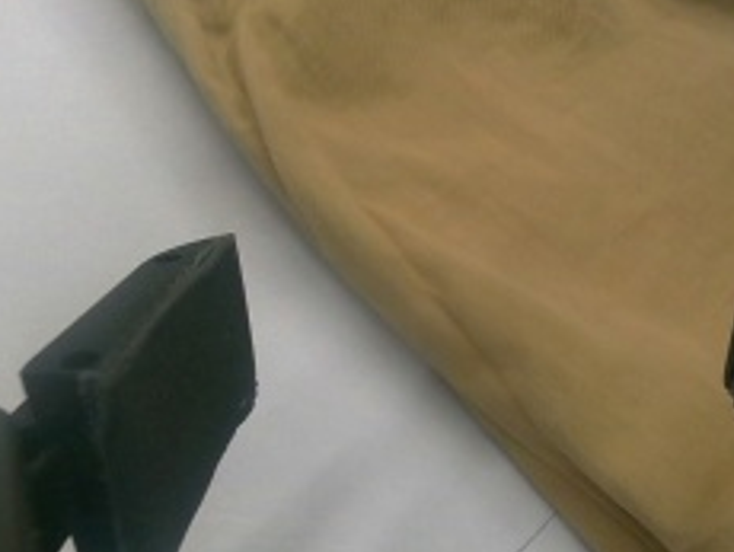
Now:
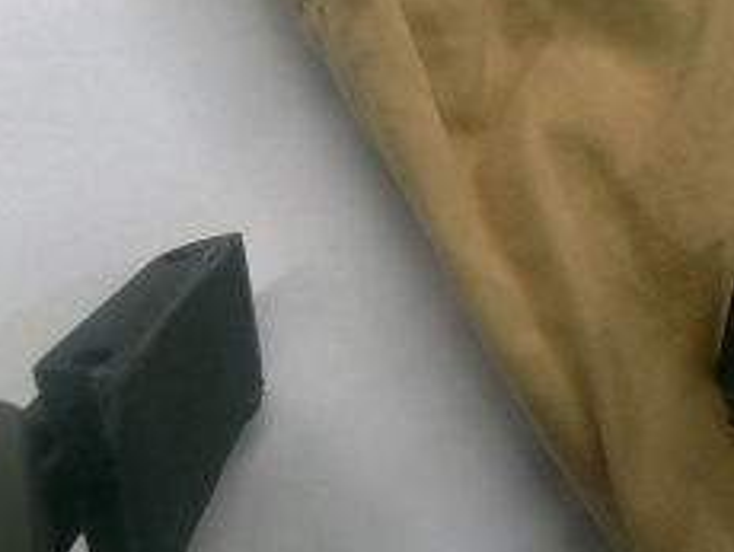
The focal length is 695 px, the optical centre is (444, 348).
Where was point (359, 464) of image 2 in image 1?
[173, 225]
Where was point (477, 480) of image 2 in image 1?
[244, 232]
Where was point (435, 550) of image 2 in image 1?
hidden
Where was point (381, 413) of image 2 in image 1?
[188, 200]
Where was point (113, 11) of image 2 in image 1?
[36, 6]
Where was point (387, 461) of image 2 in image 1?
[190, 223]
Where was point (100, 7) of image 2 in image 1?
[28, 4]
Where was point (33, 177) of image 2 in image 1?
out of view
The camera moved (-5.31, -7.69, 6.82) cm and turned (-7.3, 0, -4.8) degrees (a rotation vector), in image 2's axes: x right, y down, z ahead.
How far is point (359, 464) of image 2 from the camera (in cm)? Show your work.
Match in image 1: (173, 225)
Lens distortion: small
Without the rotation = (173, 225) rotated by (7.3, 0, 4.8) degrees = (179, 108)
Parallax in y = 108 - 464 = -356 px
Pixels from centre = 108 - 348 = -240 px
Depth = (focal length · move down - pixels from centre · move ahead) / parallax = (695 · (-7.69) - (-240) · 6.82) / (-356) = (-5344.55 - (-1636.8)) / (-356) = -3707.75 / (-356) = 10.4 cm
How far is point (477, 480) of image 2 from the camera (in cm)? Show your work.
Match in image 1: (244, 232)
Lens distortion: small
Without the rotation = (244, 232) rotated by (7.3, 0, 4.8) degrees = (252, 121)
Parallax in y = 121 - 480 = -359 px
Pixels from centre = 121 - 348 = -227 px
Depth = (focal length · move down - pixels from centre · move ahead) / parallax = (695 · (-7.69) - (-227) · 6.82) / (-359) = (-5344.55 - (-1548.14)) / (-359) = -3796.41 / (-359) = 10.6 cm
